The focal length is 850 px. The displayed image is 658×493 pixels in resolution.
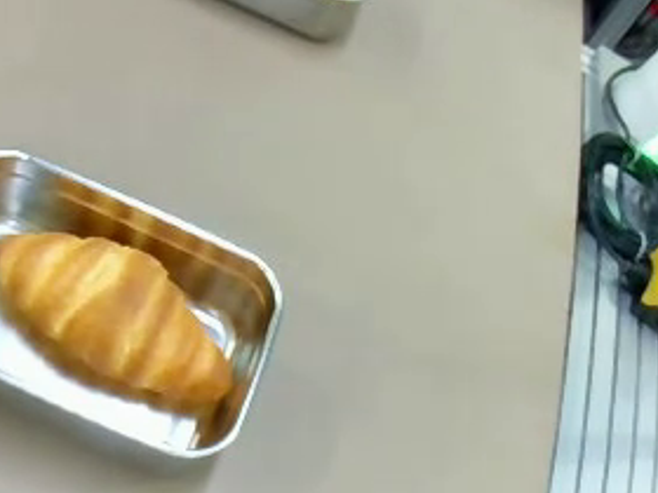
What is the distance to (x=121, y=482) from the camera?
1.363ft

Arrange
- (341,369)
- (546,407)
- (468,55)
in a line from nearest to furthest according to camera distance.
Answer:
1. (341,369)
2. (546,407)
3. (468,55)

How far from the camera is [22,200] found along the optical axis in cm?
45.6

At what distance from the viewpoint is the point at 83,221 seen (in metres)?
0.46

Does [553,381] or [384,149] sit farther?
[384,149]

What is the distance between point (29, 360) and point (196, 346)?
90mm

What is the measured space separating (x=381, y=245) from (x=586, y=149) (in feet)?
1.48

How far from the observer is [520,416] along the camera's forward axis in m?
0.55

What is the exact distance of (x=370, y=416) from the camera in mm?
500

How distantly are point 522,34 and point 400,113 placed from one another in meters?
0.23

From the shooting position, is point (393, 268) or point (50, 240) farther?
point (393, 268)

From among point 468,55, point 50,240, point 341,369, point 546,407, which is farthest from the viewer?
point 468,55

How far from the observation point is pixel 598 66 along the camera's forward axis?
109.0 cm

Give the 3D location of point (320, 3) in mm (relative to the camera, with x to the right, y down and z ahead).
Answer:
(-2, -187, 639)

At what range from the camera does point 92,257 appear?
1.420 feet

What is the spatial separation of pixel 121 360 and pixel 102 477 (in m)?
0.06

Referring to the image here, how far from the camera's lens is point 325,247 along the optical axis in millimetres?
558

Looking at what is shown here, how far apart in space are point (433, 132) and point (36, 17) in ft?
1.03

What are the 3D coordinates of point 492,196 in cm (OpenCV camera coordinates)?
(12.7, -4.0, 65.5)

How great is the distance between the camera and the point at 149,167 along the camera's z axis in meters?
0.54

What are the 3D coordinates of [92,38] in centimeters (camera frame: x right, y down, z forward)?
(-16.5, -15.2, 58.5)

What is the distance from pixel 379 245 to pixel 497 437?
15.0cm

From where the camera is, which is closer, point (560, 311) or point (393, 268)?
point (393, 268)
